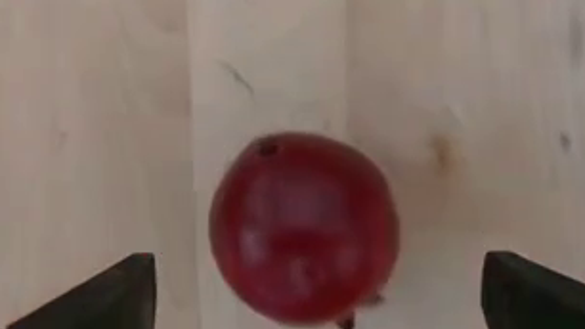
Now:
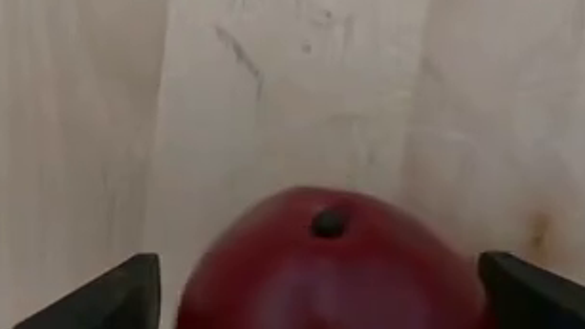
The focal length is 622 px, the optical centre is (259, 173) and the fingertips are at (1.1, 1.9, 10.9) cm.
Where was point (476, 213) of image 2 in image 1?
[399, 148]
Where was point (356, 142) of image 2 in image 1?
[317, 118]
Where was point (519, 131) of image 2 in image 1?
[414, 90]
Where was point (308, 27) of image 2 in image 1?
[276, 52]
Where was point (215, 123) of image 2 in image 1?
[228, 123]
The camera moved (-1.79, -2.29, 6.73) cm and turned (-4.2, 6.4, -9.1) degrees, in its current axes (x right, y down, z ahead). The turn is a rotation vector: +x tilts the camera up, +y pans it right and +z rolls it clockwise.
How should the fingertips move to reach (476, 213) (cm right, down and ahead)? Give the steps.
Same point in image 1: (399, 148)
Lens distortion: small
Corrected for the turn = (399, 148) rotated by (4.2, -6.4, 9.1) degrees = (334, 120)
Disparity in x = 334 - 476 = -142 px
Pixels from centre = 334 - 259 = 75 px
Depth = (focal length * move right - pixels from centre * move ahead) / disparity = (622 * (-1.79) - 75 * 6.73) / (-142) = (-1113.38 - 504.75) / (-142) = -1618.13 / (-142) = 11.4 cm
Right of the camera = (x - centre x) * depth / focal length = (476 - 259) * 11.4 / 622 = 4.0 cm
Down from the camera = (y - centre y) * depth / focal length = (213 - 173) * 11.4 / 622 = 0.7 cm
Offset = (right, down, depth) - fingertips = (4.0, 0.7, 11.4) - (1.1, 1.9, 10.9) = (2.9, -1.2, 0.5) cm
Between the fingers? maybe
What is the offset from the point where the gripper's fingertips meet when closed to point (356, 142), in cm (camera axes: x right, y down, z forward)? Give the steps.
Same point in image 1: (317, 118)
Lens distortion: small
Corrected for the turn = (317, 118) rotated by (4.2, -6.4, 9.1) degrees = (259, 77)
Disparity in x = 259 - 356 = -97 px
Pixels from centre = 259 - 259 = 0 px
Depth = (focal length * move right - pixels from centre * move ahead) / disparity = (622 * (-1.79) - 0 * 6.73) / (-97) = (-1113.38 - 0) / (-97) = -1113.38 / (-97) = 11.5 cm
Right of the camera = (x - centre x) * depth / focal length = (356 - 259) * 11.5 / 622 = 1.8 cm
Down from the camera = (y - centre y) * depth / focal length = (142 - 173) * 11.5 / 622 = -0.6 cm
Offset = (right, down, depth) - fingertips = (1.8, -0.6, 11.5) - (1.1, 1.9, 10.9) = (0.7, -2.5, 0.6) cm
Between the fingers? no
